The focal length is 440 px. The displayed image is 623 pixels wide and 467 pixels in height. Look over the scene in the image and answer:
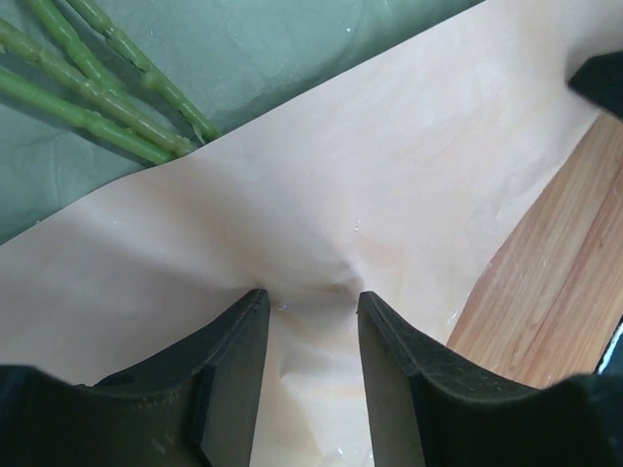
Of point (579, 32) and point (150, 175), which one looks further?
point (579, 32)

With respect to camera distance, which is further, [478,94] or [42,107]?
[478,94]

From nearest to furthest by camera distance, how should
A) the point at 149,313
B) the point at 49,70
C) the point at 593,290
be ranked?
1. the point at 49,70
2. the point at 149,313
3. the point at 593,290

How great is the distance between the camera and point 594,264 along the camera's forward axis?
23.8 centimetres

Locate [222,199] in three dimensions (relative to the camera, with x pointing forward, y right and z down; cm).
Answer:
(12.9, -2.6, -1.0)

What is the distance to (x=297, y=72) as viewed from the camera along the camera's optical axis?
140 mm

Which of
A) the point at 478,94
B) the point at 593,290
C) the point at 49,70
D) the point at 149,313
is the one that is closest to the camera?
the point at 49,70

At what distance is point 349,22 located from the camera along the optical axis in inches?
5.70

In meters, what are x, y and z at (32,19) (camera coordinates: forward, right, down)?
(0.107, -0.069, -0.053)

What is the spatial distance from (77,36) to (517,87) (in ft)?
0.50

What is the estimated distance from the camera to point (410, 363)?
83mm

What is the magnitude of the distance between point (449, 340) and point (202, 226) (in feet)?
0.42

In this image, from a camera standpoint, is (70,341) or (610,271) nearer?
(70,341)

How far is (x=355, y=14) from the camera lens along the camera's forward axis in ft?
0.47

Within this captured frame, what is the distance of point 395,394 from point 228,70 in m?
0.10

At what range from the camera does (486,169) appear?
0.569 feet

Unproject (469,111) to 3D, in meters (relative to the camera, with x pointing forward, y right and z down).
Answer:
(0.163, 0.059, -0.045)

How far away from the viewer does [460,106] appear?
161 mm

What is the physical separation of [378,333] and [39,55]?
0.11 metres

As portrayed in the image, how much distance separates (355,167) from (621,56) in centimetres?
10.2

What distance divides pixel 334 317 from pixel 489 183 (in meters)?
0.08

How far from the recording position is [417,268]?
17.1 cm

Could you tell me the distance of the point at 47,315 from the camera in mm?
118
